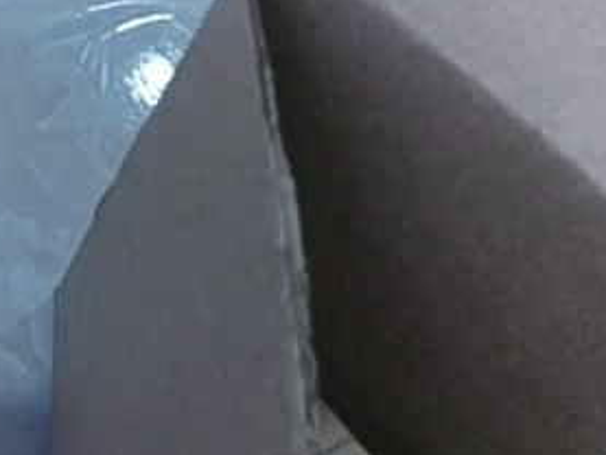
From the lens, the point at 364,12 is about 7.5 cm away.
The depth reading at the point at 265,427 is 7.3 cm.
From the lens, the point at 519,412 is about 7.5 cm away.
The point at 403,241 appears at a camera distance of 8.0 cm.
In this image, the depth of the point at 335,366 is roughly 9.7 cm.
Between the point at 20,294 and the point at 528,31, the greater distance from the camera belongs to the point at 20,294.
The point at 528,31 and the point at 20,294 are 11.7 cm apart.
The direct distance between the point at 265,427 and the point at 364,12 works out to 4.2 cm.
